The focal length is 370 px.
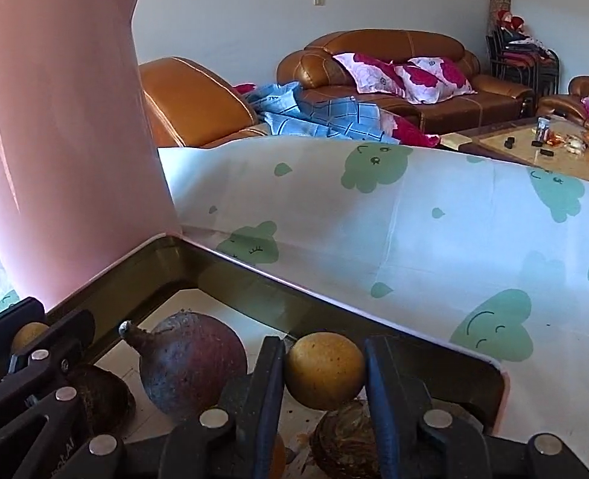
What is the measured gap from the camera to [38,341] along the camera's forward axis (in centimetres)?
11.0

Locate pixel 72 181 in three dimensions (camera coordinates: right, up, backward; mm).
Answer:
(-119, 31, -170)

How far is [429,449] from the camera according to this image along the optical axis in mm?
62

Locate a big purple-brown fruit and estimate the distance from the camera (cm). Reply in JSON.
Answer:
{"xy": [191, 371], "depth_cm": 13.5}

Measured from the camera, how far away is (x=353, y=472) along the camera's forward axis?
11.7 cm

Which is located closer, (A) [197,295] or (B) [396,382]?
(B) [396,382]

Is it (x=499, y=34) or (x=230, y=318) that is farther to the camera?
(x=499, y=34)

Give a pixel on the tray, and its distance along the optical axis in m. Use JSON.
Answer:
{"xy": [257, 286], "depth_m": 0.187}

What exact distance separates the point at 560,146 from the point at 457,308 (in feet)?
5.636

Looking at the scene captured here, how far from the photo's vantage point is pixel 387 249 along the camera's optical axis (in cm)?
23.9

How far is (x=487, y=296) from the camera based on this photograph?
0.677ft

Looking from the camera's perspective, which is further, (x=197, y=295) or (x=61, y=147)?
(x=197, y=295)

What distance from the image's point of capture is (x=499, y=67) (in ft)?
10.266

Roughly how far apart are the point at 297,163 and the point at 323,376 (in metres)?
0.200

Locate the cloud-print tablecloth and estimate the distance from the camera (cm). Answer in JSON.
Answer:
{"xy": [498, 259], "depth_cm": 21.3}

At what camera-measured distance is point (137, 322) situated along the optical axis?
21.2 cm

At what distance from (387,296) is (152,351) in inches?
5.61

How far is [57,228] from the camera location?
0.574 feet

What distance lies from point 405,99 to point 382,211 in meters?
2.057

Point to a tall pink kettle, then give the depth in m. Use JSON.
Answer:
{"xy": [52, 120], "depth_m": 0.151}

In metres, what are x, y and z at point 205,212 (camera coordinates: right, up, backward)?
(-0.071, 0.022, -0.290)
